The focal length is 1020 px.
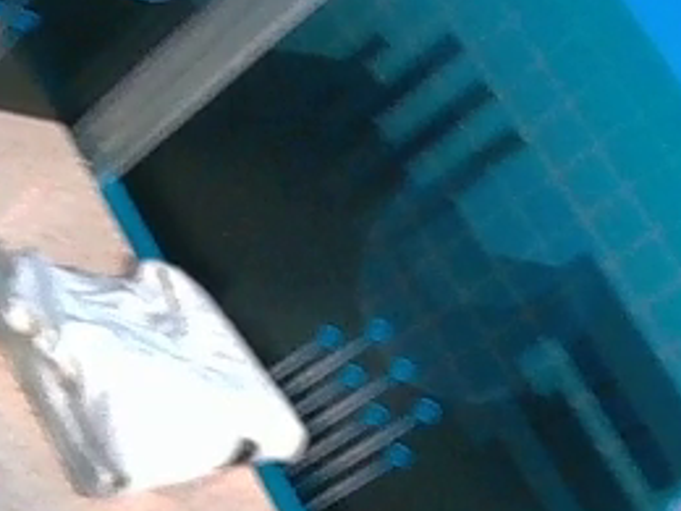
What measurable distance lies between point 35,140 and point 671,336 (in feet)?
1.649

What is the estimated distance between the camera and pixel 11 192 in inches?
29.05

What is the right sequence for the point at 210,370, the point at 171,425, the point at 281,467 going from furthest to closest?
the point at 281,467 > the point at 210,370 > the point at 171,425

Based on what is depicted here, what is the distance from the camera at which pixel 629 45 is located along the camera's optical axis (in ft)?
2.443

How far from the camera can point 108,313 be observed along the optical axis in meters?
0.663

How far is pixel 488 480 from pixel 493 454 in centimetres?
2.0

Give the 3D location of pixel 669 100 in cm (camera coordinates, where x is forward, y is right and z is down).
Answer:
(73.2, 22.4, -10.3)

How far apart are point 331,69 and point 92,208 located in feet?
0.722

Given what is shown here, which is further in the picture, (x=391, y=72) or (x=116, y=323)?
(x=391, y=72)

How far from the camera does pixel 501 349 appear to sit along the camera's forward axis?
769 millimetres

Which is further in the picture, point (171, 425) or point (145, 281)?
point (145, 281)

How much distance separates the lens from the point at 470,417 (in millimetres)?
776

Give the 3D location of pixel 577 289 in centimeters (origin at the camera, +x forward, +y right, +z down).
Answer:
(75.1, 17.0, 2.6)

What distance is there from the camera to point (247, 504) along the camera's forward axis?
2.444 feet

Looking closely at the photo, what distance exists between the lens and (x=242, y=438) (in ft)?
2.351

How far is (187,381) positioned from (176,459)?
61mm

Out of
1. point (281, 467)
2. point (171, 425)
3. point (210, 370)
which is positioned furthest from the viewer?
point (281, 467)

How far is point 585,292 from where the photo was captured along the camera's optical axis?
748 mm

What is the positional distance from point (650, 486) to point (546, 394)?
3.82 inches

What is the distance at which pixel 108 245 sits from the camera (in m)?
0.806

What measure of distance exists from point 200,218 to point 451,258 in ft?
0.737

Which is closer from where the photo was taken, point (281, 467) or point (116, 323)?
point (116, 323)

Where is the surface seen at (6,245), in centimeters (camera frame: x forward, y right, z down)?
(69.3, -23.0, -0.7)
